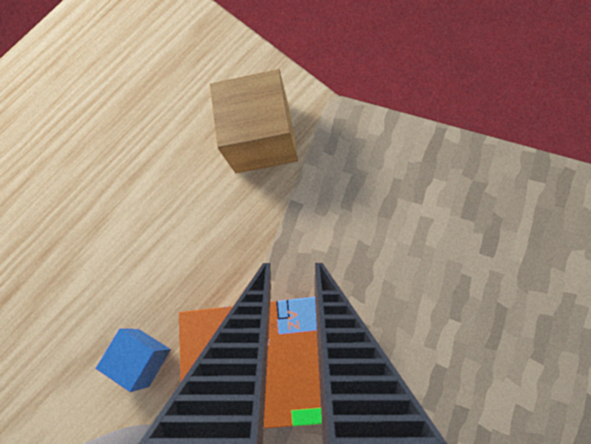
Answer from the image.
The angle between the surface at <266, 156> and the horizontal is 90°.
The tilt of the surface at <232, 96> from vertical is 90°.
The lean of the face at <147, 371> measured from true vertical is 1°.
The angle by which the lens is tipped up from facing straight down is 15°.
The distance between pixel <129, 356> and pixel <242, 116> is 17.8 centimetres.
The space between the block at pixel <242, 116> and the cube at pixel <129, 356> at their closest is 13.7 centimetres.
